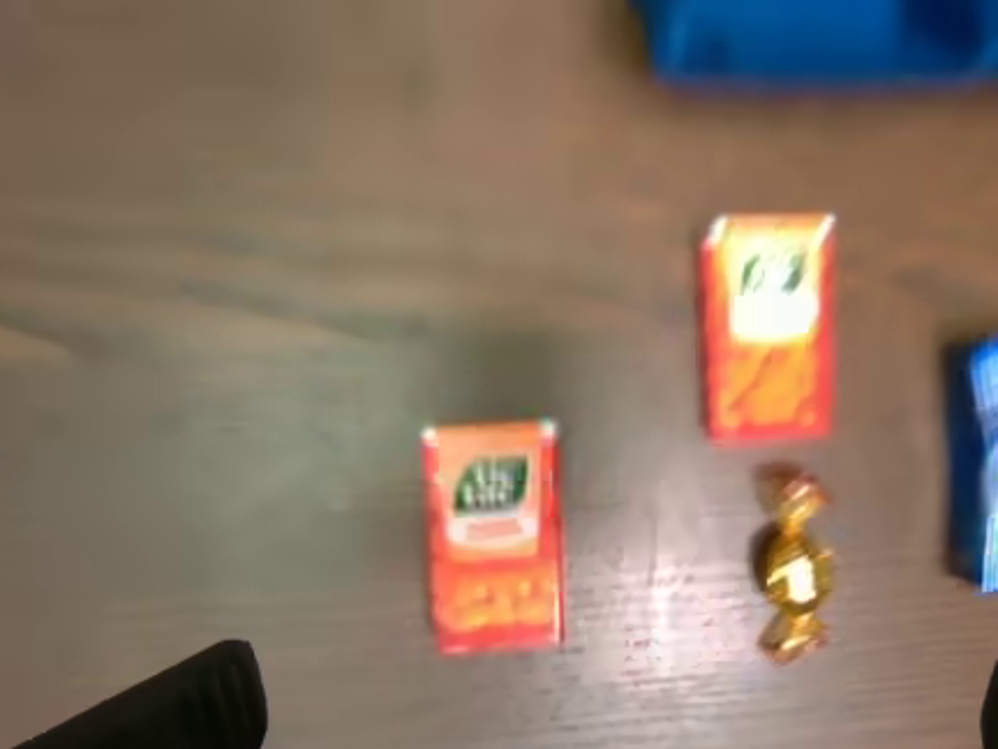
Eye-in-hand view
The vector from the orange plastic mint box seen at (488, 461) to the blue plastic three-compartment tray seen at (745, 42) has a length of 5 inches.
From the viewpoint of this photo, the blue plastic three-compartment tray is 8 inches away.
From where the picture was taken, the gold-wrapped candy seen at (795, 569) is about 9 inches away.
